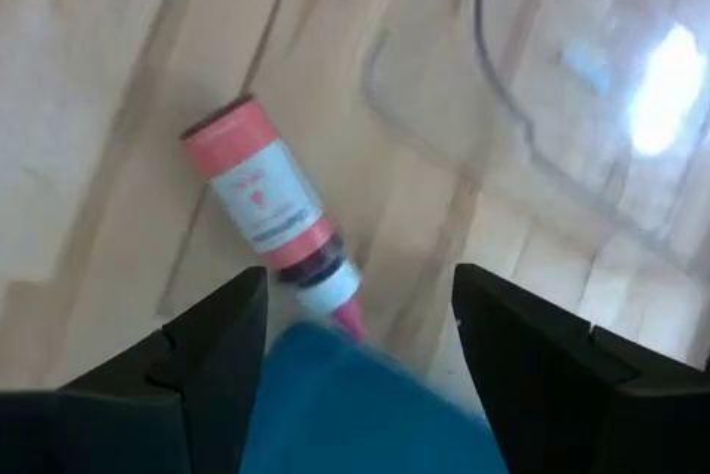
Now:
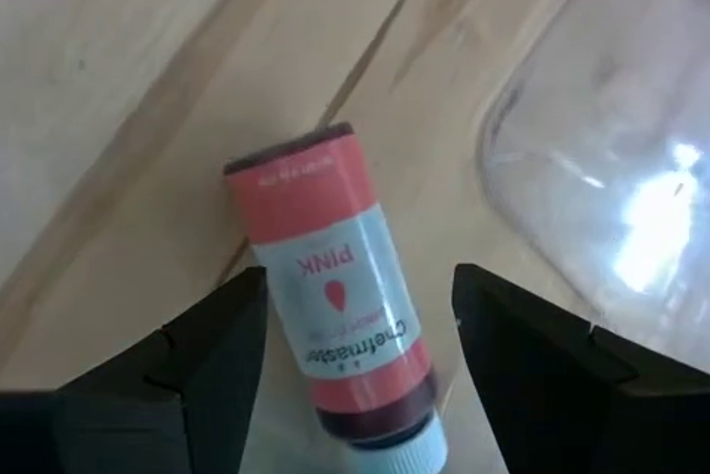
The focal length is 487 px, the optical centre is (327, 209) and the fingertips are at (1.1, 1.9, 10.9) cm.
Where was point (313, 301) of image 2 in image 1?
[247, 206]
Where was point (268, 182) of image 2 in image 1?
[202, 145]
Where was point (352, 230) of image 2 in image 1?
[261, 158]
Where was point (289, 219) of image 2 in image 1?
[220, 164]
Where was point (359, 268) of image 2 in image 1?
[269, 179]
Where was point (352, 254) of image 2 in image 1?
[263, 172]
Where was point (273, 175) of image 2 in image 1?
[204, 140]
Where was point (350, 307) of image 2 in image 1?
[269, 204]
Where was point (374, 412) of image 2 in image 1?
[301, 262]
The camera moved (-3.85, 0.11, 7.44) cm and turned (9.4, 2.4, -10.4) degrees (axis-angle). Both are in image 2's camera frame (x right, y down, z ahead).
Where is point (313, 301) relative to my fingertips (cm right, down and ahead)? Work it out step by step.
In image 1: (247, 206)
Lens distortion: small
With the camera's turn undone = (247, 206) rotated by (-9.4, -2.4, 10.4) degrees = (220, 270)
Parallax in x = 220 - 313 = -93 px
Pixels from centre = 220 - 327 = -107 px
Depth = (focal length * move right - pixels from centre * move ahead) / parallax = (487 * (-3.85) - (-107) * 7.44) / (-93) = (-1874.95 - (-796.08)) / (-93) = -1078.87 / (-93) = 11.6 cm
Right of the camera = (x - centre x) * depth / focal length = (313 - 327) * 11.6 / 487 = -0.3 cm
Down from the camera = (y - centre y) * depth / focal length = (301 - 209) * 11.6 / 487 = 2.2 cm
Offset = (right, down, depth) - fingertips = (-0.3, 2.2, 11.6) - (1.1, 1.9, 10.9) = (-1.4, 0.3, 0.7) cm
Would the fingertips close on that exact spot? yes
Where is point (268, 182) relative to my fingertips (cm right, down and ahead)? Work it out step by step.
In image 1: (202, 145)
Lens distortion: small
With the camera's turn undone = (202, 145) rotated by (-9.4, -2.4, 10.4) degrees = (188, 201)
Parallax in x = 188 - 268 = -80 px
Pixels from centre = 188 - 327 = -139 px
Depth = (focal length * move right - pixels from centre * move ahead) / parallax = (487 * (-3.85) - (-139) * 7.44) / (-80) = (-1874.95 - (-1034.16)) / (-80) = -840.79 / (-80) = 10.5 cm
Right of the camera = (x - centre x) * depth / focal length = (268 - 327) * 10.5 / 487 = -1.3 cm
Down from the camera = (y - centre y) * depth / focal length = (182 - 209) * 10.5 / 487 = -0.6 cm
Offset = (right, down, depth) - fingertips = (-1.3, -0.6, 10.5) - (1.1, 1.9, 10.9) = (-2.4, -2.5, -0.4) cm
Would the fingertips close on that exact spot? no
